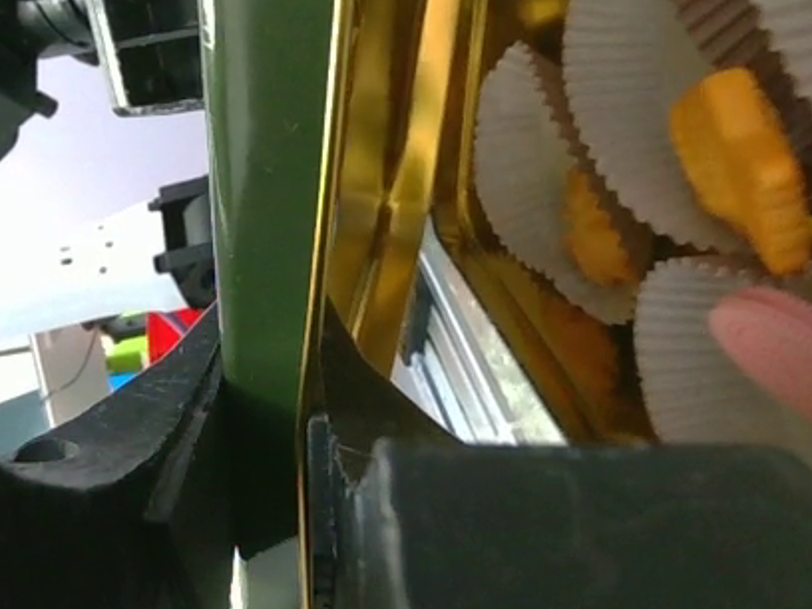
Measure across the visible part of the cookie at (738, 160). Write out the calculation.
Actual size ≈ 4.1 cm
Opposite edges: (702, 79), (789, 271)
Apparent size = √((789 − 702)² + (271 − 79)²) = 211 px
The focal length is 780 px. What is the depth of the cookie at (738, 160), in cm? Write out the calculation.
Depth = focal length × actual size ÷ apparent size = 780 × 4.1 ÷ 211 = 15.2 cm
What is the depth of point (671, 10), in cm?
17.5
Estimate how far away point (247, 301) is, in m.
0.10
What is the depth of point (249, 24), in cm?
8.1
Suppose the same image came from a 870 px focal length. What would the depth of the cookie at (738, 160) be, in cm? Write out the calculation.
Depth = focal length × actual size ÷ apparent size = 870 × 4.1 ÷ 211 = 16.9 cm
